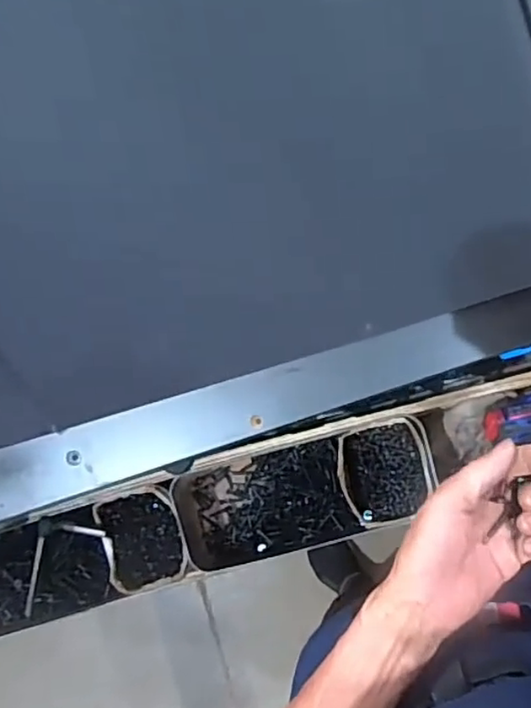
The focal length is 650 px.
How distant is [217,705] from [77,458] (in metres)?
1.046

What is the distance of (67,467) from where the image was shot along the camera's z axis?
545mm

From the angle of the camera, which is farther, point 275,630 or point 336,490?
point 275,630

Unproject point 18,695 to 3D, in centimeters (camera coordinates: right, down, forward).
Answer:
(-55.2, 78.2, 147.3)

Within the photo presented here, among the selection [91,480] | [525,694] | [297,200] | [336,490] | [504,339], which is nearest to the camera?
[525,694]

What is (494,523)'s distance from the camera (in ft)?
1.425

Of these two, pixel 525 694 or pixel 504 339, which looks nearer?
pixel 525 694

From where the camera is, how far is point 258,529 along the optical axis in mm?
826

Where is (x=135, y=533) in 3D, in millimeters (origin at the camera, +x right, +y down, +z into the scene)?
(-157, 228, 813)

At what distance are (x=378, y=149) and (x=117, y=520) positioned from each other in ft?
1.722

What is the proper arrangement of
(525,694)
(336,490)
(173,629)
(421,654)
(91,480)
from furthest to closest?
1. (173,629)
2. (336,490)
3. (91,480)
4. (421,654)
5. (525,694)

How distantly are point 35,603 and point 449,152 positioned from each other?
2.355 ft

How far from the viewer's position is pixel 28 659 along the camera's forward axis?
1.463 meters

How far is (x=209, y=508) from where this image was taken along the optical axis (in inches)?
33.56

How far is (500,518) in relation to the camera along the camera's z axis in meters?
0.436

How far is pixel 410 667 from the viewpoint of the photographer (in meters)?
0.406

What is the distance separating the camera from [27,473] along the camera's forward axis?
1.808ft

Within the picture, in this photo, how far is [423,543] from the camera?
40.5 cm

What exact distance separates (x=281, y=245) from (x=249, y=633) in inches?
40.62

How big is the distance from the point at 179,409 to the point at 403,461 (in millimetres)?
352

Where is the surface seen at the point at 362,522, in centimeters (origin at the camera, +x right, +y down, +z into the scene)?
(11.9, 20.6, 76.0)

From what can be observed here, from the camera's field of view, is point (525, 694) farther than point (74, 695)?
No

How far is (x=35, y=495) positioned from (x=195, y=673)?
99.0 centimetres
